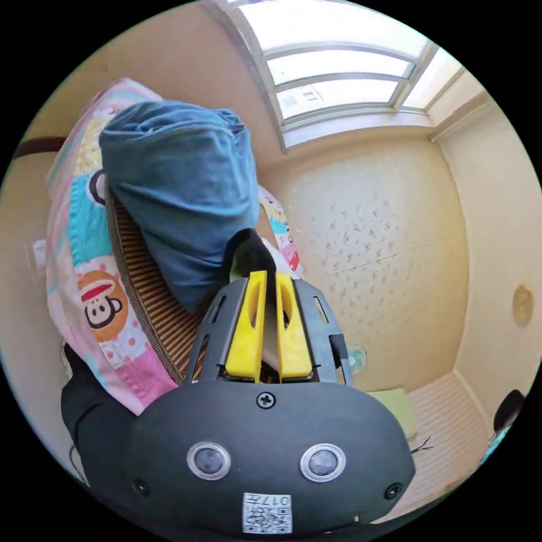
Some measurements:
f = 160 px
What distance is the spot at pixel [328, 293] from the camera at in m?
Answer:
1.75
I'd like the distance from the camera to the spot at pixel [304, 271]. (in m)
Answer:
1.73
